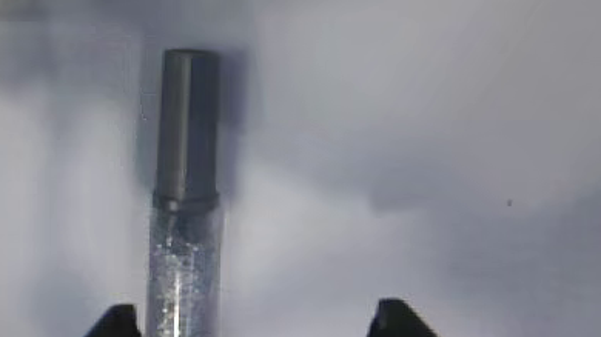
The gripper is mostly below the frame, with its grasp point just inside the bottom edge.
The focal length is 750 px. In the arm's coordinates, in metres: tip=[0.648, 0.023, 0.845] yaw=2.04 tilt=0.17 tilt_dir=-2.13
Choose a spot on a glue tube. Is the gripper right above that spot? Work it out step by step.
Glue tube: at (181, 334)
Going straight down, the gripper lands at: (264, 223)
Offset right in the picture: about -0.017 m
Offset up in the picture: about -0.023 m
Picture right, in the arm's axes = (cos(yaw), sin(yaw)) = (cos(2.04), sin(2.04)) = (-0.452, 0.892)
Picture up, in the arm's axes = (-sin(yaw), cos(yaw)) = (-0.892, -0.452)
Move = offset right * picture right + offset up * picture up = -0.017 * (-0.452, 0.892) + (-0.023) * (-0.892, -0.452) = (0.028, -0.005) m
Target = tip + move = (0.648, 0.023) + (0.028, -0.005) = (0.676, 0.018) m
Distance to move = sqrt(0.028^2 + (-0.005)^2) = 0.028 m
Lined up (within 0.02 m)? 0.028 >= 0.02, so no
